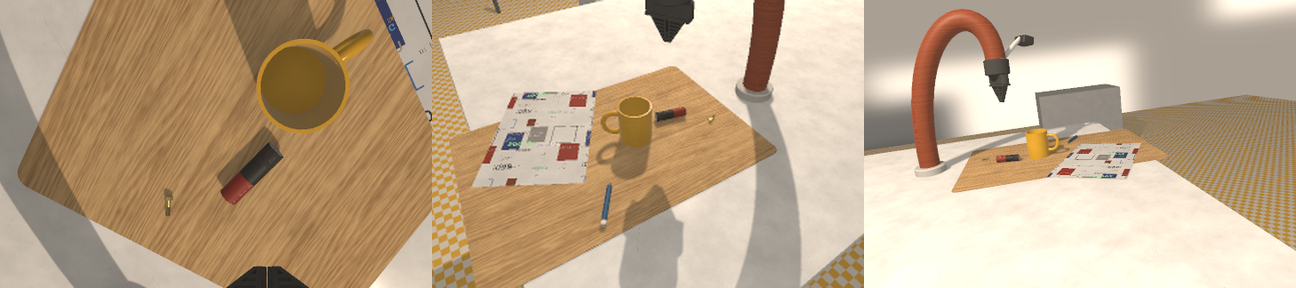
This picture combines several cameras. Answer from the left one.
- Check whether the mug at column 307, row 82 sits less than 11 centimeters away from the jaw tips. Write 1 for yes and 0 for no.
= 0
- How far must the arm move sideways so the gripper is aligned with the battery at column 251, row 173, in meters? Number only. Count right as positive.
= -0.014
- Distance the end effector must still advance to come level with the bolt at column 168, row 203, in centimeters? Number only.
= 18.1
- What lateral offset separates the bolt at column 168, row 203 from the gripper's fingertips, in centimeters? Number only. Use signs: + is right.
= -10.1
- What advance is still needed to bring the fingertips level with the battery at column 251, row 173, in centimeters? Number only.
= 16.6
